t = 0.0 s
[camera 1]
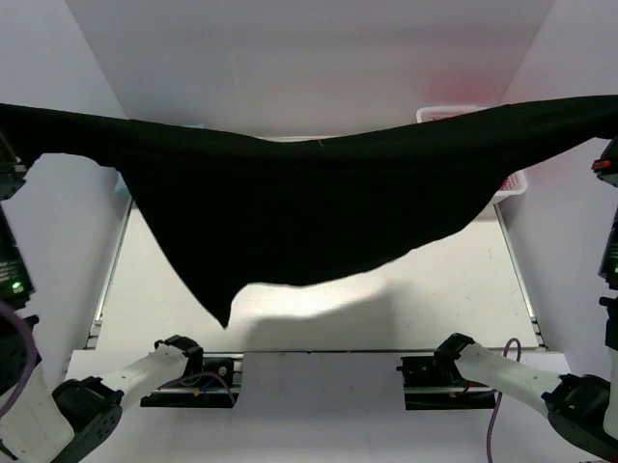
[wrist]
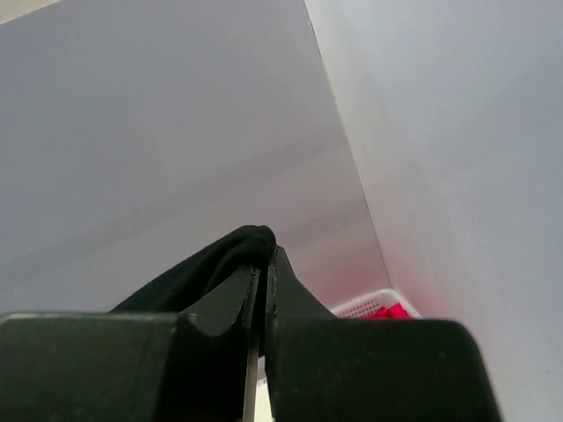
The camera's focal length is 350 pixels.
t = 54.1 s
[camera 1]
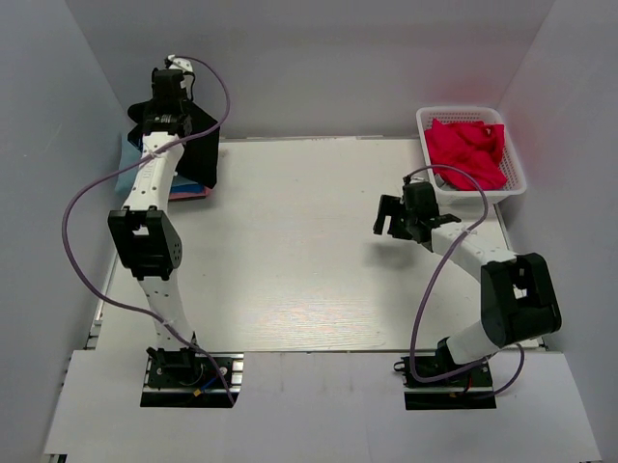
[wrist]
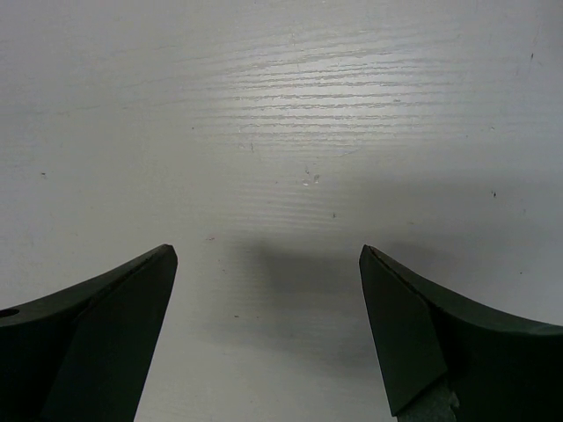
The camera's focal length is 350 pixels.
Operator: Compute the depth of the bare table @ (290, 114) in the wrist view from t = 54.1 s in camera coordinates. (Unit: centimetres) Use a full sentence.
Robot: From where the picture was taken, the bare table @ (290, 114) in the wrist view from t = 54.1 s is about 18.9 cm away.
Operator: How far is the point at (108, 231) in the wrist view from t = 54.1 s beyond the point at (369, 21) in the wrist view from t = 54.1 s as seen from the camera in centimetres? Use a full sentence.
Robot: The front-to-back separation from the point at (369, 21) in the wrist view from t = 54.1 s back to the point at (108, 231) in the wrist view from t = 54.1 s is 6.0 cm.
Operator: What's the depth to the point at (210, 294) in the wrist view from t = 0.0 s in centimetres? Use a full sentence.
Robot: The distance from the camera to the point at (210, 294) in the wrist view from t = 0.0 s comes out to 9.2 cm.
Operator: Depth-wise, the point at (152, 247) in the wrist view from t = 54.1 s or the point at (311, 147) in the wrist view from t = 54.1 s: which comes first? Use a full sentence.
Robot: Of the point at (311, 147) in the wrist view from t = 54.1 s and the point at (152, 247) in the wrist view from t = 54.1 s, the one nearer the lens is the point at (311, 147) in the wrist view from t = 54.1 s.
